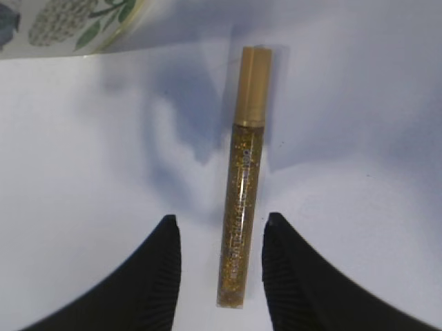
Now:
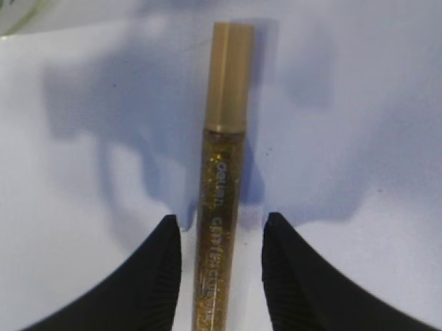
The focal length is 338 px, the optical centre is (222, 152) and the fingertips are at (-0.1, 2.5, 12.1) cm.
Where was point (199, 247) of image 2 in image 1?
[226, 217]
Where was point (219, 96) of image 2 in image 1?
[245, 99]
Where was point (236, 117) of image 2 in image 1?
[258, 115]
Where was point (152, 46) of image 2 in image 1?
[196, 63]
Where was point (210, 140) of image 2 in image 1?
[238, 132]
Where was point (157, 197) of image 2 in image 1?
[198, 176]
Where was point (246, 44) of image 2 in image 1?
[266, 62]
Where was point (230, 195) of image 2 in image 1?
[252, 174]
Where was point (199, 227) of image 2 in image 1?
[227, 199]
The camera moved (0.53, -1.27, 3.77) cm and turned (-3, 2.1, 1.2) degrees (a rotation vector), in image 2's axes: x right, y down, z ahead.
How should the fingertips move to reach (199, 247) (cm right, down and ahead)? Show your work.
Same point in image 1: (226, 217)
Lens distortion: small
Corrected for the turn = (226, 217) rotated by (3, -2.1, -1.2) degrees = (215, 199)
Shift in y = 199 - 247 = -48 px
Pixels from centre = 199 - 152 = 47 px
Depth = (focal length * move down - pixels from centre * move ahead) / shift = (338 * (-1.27) - 47 * 3.77) / (-48) = (-429.26 - 177.19) / (-48) = -606.45 / (-48) = 12.6 cm
Right of the camera = (x - centre x) * depth / focal length = (199 - 222) * 12.6 / 338 = -0.9 cm
Down from the camera = (y - centre y) * depth / focal length = (247 - 152) * 12.6 / 338 = 3.5 cm
From the fingertips = (right, down, depth) - fingertips = (-0.9, 3.5, 12.6) - (-0.1, 2.5, 12.1) = (-0.8, 1.0, 0.5) cm
Would closing now pinch that exact spot? maybe
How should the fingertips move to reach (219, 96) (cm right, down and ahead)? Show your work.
Same point in image 1: (245, 99)
Lens distortion: small
Corrected for the turn = (245, 99) rotated by (3, -2.1, -1.2) degrees = (231, 80)
Shift in y = 80 - 96 = -16 px
Pixels from centre = 80 - 152 = -72 px
Depth = (focal length * move down - pixels from centre * move ahead) / shift = (338 * (-1.27) - (-72) * 3.77) / (-16) = (-429.26 - (-271.44)) / (-16) = -157.82 / (-16) = 9.9 cm
Right of the camera = (x - centre x) * depth / focal length = (219 - 222) * 9.9 / 338 = -0.1 cm
Down from the camera = (y - centre y) * depth / focal length = (96 - 152) * 9.9 / 338 = -1.6 cm
From the fingertips = (right, down, depth) - fingertips = (-0.1, -1.6, 9.9) - (-0.1, 2.5, 12.1) = (0.0, -4.1, -2.2) cm
Would closing now pinch that exact spot? no
